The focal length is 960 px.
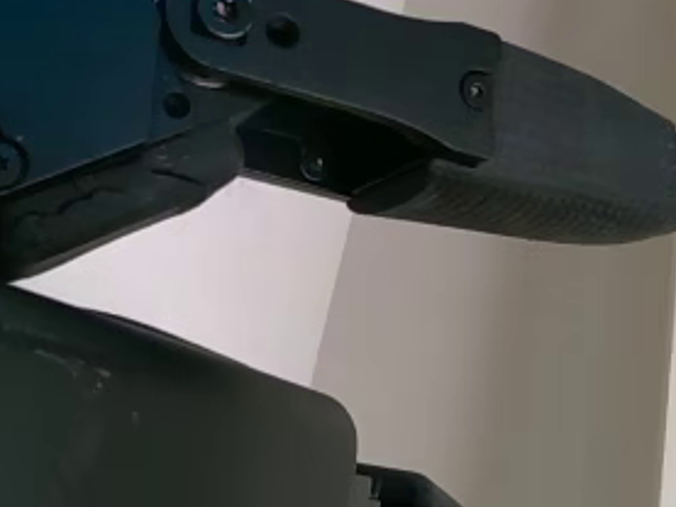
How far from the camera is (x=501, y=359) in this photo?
83.7 cm

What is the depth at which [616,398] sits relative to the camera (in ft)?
2.644

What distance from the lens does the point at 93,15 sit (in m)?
0.085

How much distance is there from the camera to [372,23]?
0.315 feet

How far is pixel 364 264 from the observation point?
0.875 meters

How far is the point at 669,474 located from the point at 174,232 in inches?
15.24

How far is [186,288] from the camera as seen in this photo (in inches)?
20.28

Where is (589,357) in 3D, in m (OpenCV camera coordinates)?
(0.208, 0.084, 0.820)

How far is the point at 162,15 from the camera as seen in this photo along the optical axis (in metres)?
0.087

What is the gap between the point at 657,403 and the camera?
0.795 metres

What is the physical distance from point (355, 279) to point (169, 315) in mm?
384

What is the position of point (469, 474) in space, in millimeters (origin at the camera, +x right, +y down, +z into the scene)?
(107, 179, 811)

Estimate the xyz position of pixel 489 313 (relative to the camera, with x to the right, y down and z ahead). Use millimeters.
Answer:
(130, 50, 850)

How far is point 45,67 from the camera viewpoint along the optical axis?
8.2 cm
